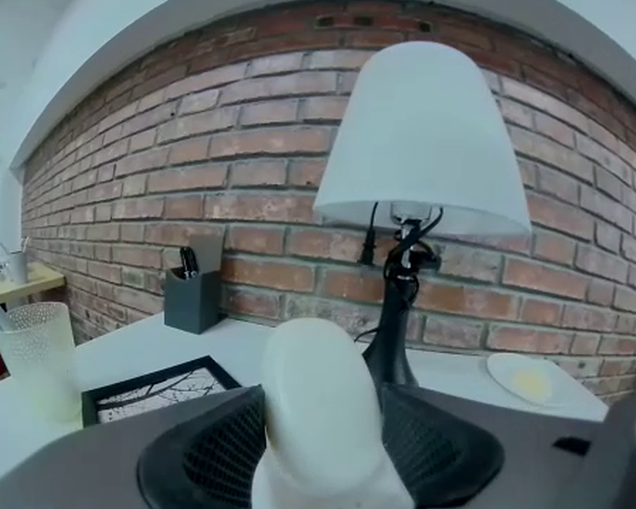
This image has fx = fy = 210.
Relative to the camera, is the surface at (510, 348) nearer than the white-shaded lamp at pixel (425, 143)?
No.

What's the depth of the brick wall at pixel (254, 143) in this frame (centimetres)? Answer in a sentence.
The brick wall at pixel (254, 143) has a depth from the camera of 36.8 centimeters.

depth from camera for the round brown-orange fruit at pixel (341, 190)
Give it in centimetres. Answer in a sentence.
I can't spot any round brown-orange fruit.

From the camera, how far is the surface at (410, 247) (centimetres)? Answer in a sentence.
From where the picture was taken, the surface at (410, 247) is about 20.9 centimeters away.

